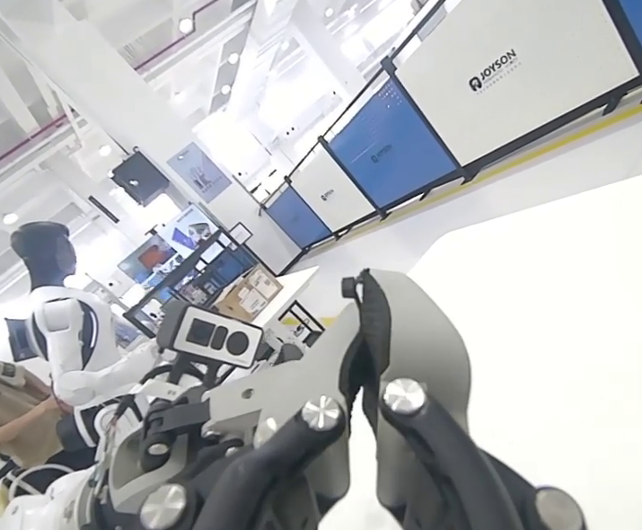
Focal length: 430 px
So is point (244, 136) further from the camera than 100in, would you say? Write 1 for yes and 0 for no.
1
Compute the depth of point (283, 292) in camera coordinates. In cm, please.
177.6cm
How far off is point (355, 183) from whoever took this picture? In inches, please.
163.0in
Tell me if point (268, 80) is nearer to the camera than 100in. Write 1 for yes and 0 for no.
0
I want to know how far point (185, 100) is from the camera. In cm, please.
613.1cm
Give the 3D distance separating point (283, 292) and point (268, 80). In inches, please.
202.0in
